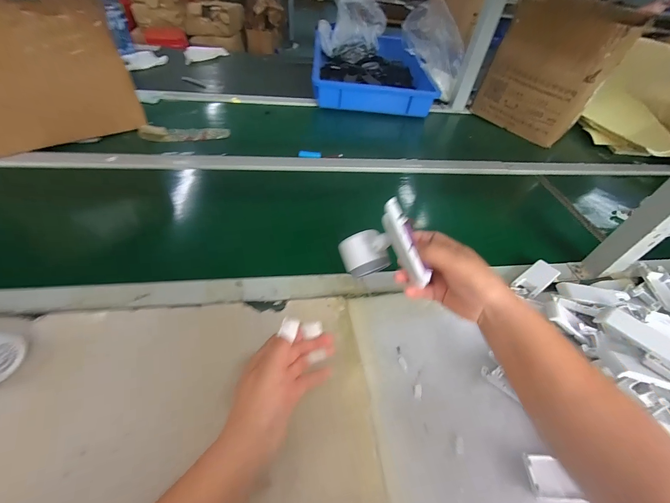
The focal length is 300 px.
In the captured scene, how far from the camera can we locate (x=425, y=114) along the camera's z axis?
906mm

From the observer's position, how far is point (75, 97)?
0.706 m

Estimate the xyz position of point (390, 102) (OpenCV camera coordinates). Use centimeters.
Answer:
(16.3, -43.6, 88.9)

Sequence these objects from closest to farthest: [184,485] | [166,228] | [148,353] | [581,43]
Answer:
[184,485] < [148,353] < [581,43] < [166,228]

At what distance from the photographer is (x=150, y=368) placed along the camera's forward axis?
1.264 ft

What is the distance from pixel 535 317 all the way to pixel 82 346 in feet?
1.681

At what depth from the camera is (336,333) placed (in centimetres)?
41.8

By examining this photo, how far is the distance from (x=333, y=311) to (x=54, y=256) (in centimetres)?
68.4

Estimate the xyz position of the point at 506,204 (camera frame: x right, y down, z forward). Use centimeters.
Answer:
(44.8, -12.1, 78.8)

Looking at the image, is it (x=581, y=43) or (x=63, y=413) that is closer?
(x=63, y=413)

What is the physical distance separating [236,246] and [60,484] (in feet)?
2.726

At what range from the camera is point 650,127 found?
34.20 inches

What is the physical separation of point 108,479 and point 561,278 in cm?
68.2

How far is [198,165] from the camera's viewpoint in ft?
2.401

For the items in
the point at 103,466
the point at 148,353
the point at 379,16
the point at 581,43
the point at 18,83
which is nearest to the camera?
the point at 103,466

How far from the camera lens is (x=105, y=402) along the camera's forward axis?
0.349 m

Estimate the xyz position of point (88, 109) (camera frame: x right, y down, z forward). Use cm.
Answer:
(-59.5, -34.2, 73.1)

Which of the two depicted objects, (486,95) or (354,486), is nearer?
(354,486)

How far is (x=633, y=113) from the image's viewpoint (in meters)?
0.892

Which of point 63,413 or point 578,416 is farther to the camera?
point 63,413

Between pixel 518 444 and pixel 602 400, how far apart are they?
13.7 centimetres

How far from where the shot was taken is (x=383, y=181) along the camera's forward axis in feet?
3.649

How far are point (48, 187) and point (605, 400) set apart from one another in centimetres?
98.0
